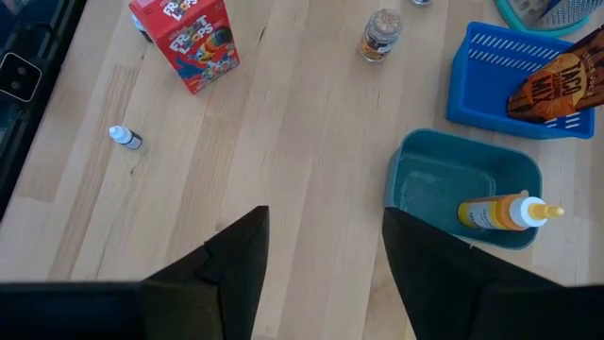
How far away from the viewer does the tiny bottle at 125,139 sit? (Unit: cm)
33.3
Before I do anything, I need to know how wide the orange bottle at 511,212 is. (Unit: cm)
3.5
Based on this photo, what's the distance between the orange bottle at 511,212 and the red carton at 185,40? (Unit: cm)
34.5
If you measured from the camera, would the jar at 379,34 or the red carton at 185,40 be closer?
red carton
